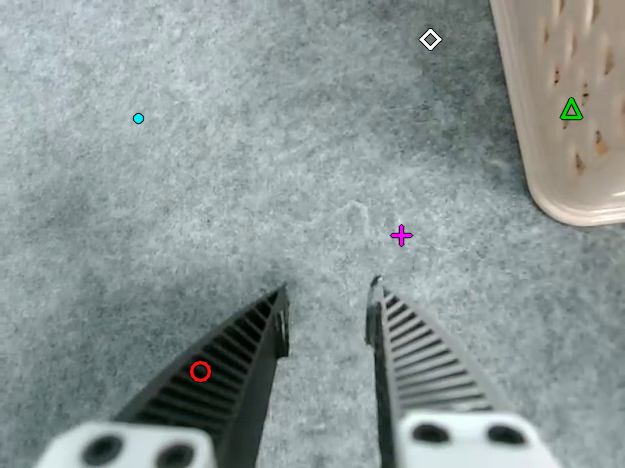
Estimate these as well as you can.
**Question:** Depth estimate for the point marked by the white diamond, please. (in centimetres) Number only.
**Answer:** 19.1

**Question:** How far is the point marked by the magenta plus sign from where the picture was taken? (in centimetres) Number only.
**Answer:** 17.3

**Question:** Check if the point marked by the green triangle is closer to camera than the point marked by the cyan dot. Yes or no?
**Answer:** Yes.

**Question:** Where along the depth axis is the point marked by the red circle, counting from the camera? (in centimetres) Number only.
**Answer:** 9.5

